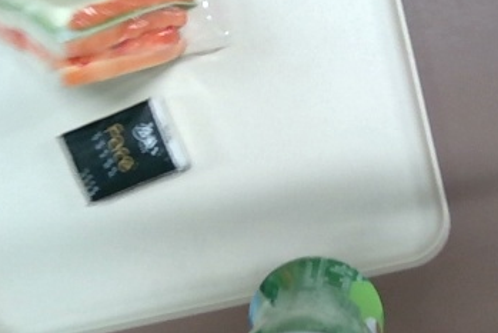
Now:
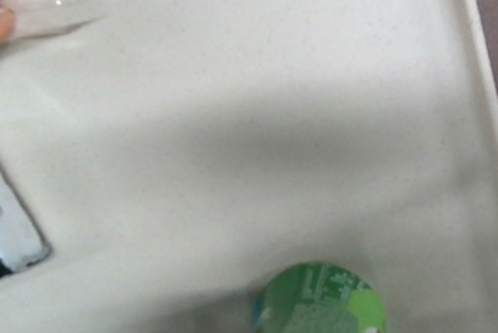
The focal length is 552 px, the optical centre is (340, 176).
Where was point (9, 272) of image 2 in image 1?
[177, 169]
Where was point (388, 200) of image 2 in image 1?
[369, 143]
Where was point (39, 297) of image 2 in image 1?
[180, 193]
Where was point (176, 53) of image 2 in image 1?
[266, 65]
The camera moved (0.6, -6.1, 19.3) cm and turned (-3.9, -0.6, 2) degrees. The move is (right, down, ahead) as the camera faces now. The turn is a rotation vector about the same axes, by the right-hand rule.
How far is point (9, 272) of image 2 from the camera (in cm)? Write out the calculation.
Same point in image 1: (177, 169)
Lens distortion: small
With the camera's turn undone = (177, 169) rotated by (3.9, 0.6, -2) degrees = (182, 137)
Parallax in x = 182 - 9 = 173 px
Pixels from centre = 182 - 340 = -158 px
Depth = (focal length × move right - pixels from centre × move ahead) / parallax = (552 × 0.6 - (-158) × 19.3) / 173 = (331.2 - (-3049.4)) / 173 = 3380.6 / 173 = 19.5 cm
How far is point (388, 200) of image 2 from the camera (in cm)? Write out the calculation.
Same point in image 1: (369, 143)
Lens distortion: small
With the camera's turn undone = (369, 143) rotated by (3.9, 0.6, -2) degrees = (373, 104)
Parallax in y = 104 - 200 = -96 px
Pixels from centre = 104 - 176 = -72 px
Depth = (focal length × move down - pixels from centre × move ahead) / parallax = (552 × (-6.1) - (-72) × 19.3) / (-96) = (-3367.2 - (-1389.6)) / (-96) = -1977.6 / (-96) = 20.6 cm
